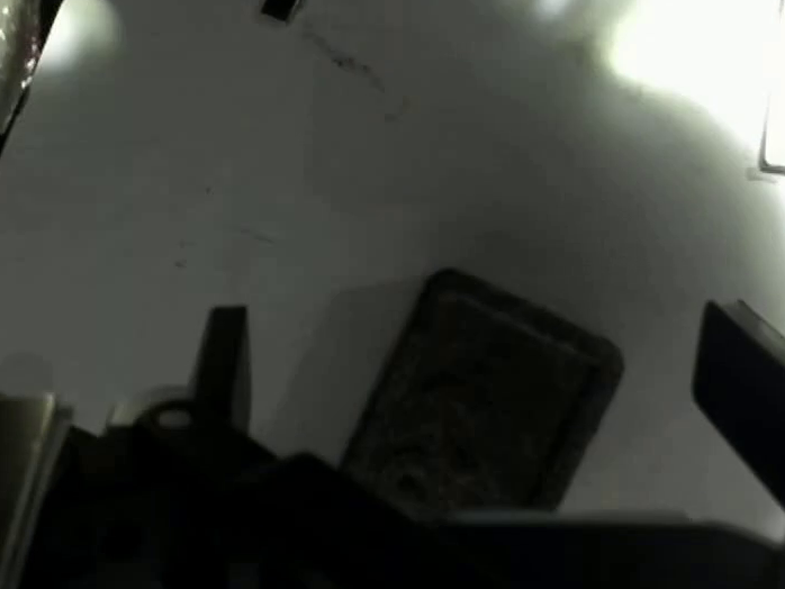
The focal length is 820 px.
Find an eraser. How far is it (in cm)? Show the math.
Position in the image: (477, 395)
Opposite edges: (384, 363), (578, 460)
Size in pixels = sqrt((578 - 384)^2 + (460 - 363)^2) = 217 px
Actual size: about 5.0 cm
Distance = focal length * actual size / size in pixels = 820 * 5.0 / 217 = 18.9 cm
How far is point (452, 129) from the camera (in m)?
0.233
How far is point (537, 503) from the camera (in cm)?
18.7
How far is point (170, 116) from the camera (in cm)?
25.0
